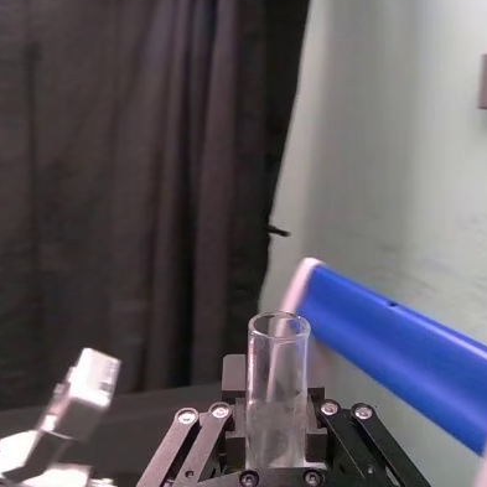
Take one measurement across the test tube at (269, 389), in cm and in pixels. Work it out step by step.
True size ≈ 1.7 cm
Endpoints: (247, 389), (306, 391)
Size in pixels = √((306 − 247)² + (391 − 389)²) = 59 px
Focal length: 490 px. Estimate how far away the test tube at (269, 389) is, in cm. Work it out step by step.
Distance = focal length × true size / size in pixels = 490 × 1.7 / 59 = 14.1 cm
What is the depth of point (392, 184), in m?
0.997
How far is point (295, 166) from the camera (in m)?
1.363
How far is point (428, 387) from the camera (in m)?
0.381
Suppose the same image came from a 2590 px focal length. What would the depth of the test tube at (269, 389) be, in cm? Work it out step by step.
Distance = focal length × true size / size in pixels = 2590 × 1.7 / 59 = 74.6 cm
